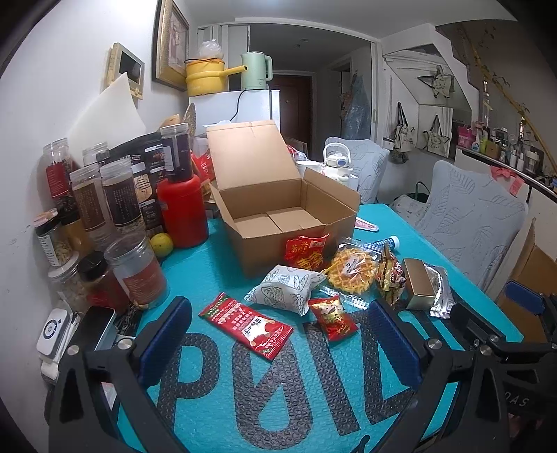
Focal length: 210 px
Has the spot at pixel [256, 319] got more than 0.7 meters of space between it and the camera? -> no
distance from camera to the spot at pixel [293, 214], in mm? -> The camera is 573 millimeters from the spot at pixel [293, 214].
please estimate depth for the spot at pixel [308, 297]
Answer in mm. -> Maybe 291 millimeters.
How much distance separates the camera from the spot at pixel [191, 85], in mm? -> I'd say 863 millimeters.
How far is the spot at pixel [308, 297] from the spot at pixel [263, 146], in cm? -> Estimated: 45.9 centimeters.
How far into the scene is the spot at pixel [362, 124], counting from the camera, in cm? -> 190.5 centimeters or so.
